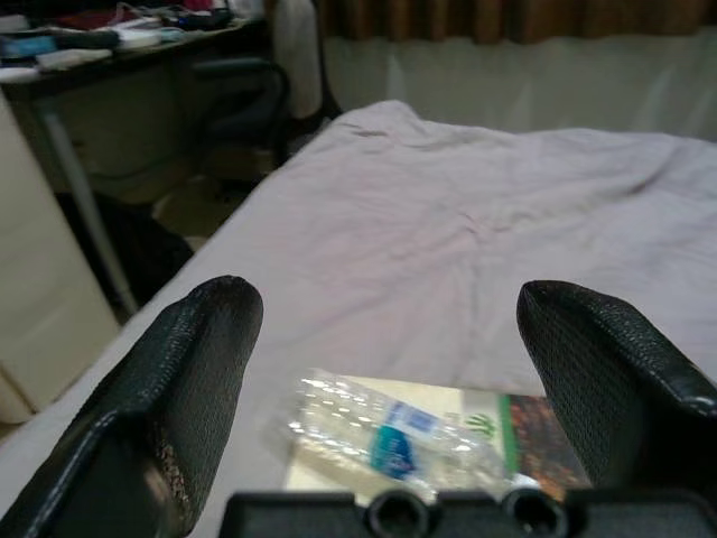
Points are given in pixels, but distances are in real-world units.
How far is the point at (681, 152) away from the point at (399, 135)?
About 0.55 metres apart.
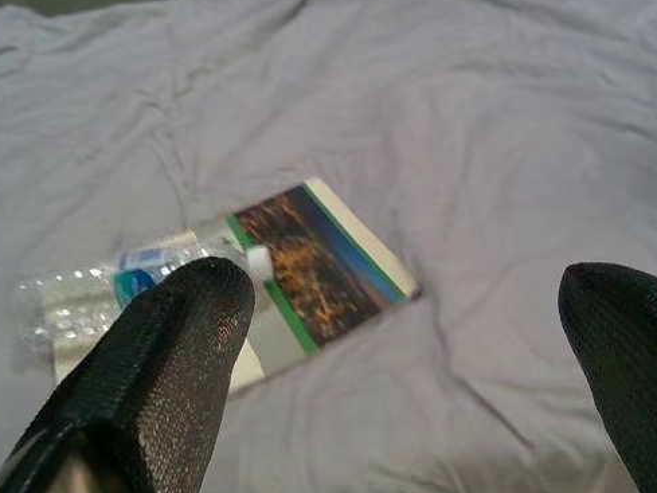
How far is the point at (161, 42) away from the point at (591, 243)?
About 0.75 metres apart.
